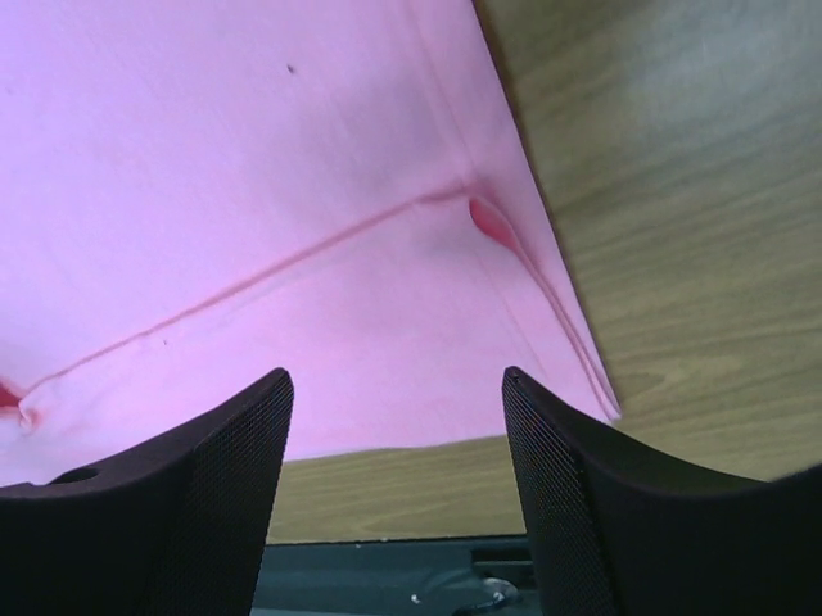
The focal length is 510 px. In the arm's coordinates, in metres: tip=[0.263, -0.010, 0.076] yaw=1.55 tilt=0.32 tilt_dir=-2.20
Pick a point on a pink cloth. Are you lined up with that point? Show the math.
Pink cloth: pixel (249, 186)
Going straight down, the gripper lands at: (441, 261)
Offset right in the image ≈ -0.077 m
Offset up in the image ≈ 0.023 m
Image right, in the arm's axes = (cos(yaw), sin(yaw)) = (cos(1.55), sin(1.55)) = (0.021, 1.000)
Image up, in the arm's axes = (-sin(yaw), cos(yaw)) = (-1.000, 0.021)
Move = offset right * image right + offset up * image up = -0.077 * (0.021, 1.000) + 0.023 * (-1.000, 0.021) = (-0.025, -0.077) m
New position = tip + move = (0.263, -0.010) + (-0.025, -0.077) = (0.238, -0.087) m
Length of the move = sqrt((-0.025)^2 + (-0.077)^2) = 0.081 m
Lined up (within 0.02 m)? 0.081 >= 0.02, so no
